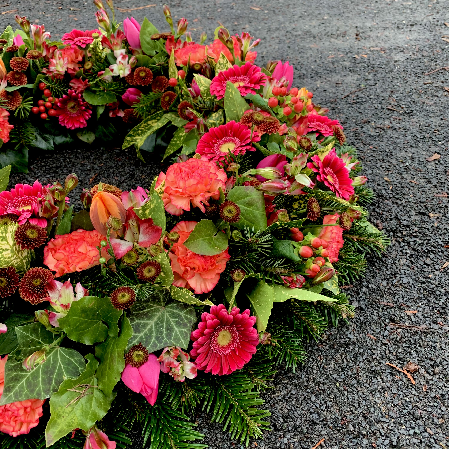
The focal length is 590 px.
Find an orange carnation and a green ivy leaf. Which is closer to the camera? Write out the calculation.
Orange carnation: at (195, 263), depth ≈ 61.5 cm
Green ivy leaf: at (76, 404), depth ≈ 55.5 cm
Depths: 55.5 < 61.5
Answer: green ivy leaf
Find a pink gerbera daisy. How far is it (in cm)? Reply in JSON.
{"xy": [224, 340], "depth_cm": 60.4}
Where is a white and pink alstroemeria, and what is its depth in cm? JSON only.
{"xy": [136, 235], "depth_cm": 62.1}
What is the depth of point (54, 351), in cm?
57.7
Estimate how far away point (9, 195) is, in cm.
63.9
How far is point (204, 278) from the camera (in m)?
0.627
